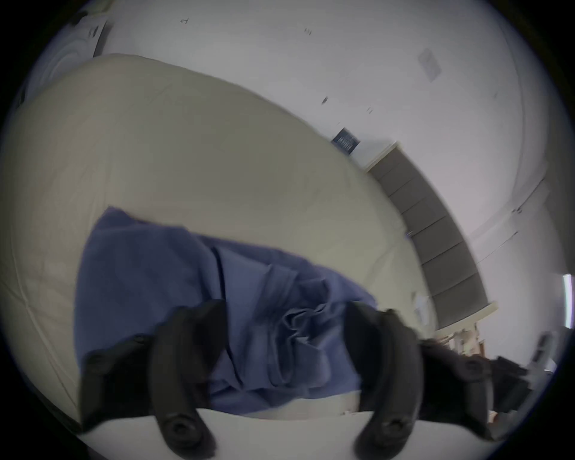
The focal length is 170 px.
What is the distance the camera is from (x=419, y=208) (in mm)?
737

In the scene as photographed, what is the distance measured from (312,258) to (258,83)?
3.201 feet

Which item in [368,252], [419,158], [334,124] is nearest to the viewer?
[368,252]

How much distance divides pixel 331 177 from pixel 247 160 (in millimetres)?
320

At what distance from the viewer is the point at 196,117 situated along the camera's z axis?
0.269 m

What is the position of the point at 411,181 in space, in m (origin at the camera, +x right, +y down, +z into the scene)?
(0.742, -0.296, 0.813)

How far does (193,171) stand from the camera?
0.207 meters

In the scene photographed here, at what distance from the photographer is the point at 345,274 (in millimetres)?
308

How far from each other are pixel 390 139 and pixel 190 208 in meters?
1.368

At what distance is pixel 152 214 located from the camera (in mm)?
145

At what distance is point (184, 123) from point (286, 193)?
24.6cm

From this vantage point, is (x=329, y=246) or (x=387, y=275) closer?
(x=329, y=246)

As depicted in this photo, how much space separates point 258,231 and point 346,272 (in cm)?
19.4

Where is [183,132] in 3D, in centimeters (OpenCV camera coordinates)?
(-18.1, -17.1, 22.7)

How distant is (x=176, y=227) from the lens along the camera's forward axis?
14.5cm

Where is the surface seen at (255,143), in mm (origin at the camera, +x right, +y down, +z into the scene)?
(-72, -196, 347)

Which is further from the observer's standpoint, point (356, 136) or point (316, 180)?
point (356, 136)

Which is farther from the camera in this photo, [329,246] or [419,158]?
[419,158]

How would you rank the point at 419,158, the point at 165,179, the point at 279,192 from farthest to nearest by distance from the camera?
1. the point at 419,158
2. the point at 279,192
3. the point at 165,179

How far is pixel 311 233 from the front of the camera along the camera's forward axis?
11.96 inches

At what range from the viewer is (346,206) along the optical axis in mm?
473

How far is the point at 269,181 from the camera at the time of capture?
0.304 m

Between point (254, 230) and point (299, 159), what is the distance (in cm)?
30.0
